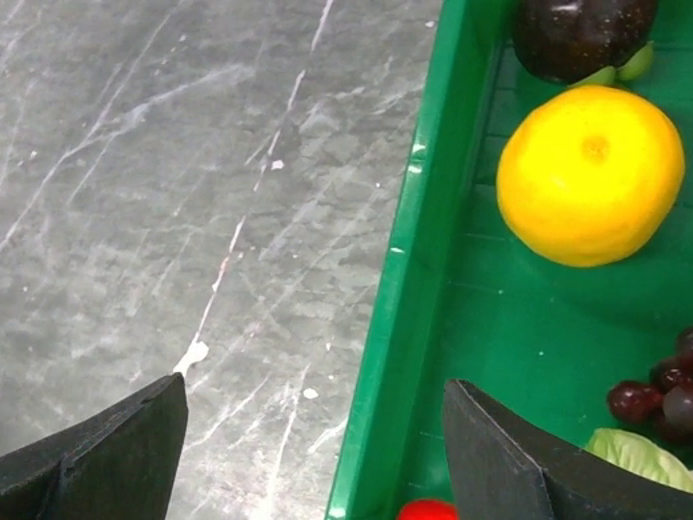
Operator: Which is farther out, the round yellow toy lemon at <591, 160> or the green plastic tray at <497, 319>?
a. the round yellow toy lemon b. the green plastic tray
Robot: b. the green plastic tray
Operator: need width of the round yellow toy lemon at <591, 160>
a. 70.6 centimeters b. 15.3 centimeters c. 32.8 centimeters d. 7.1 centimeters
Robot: d. 7.1 centimeters
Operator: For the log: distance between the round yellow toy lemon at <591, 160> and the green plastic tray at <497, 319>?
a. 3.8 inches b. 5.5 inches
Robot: a. 3.8 inches
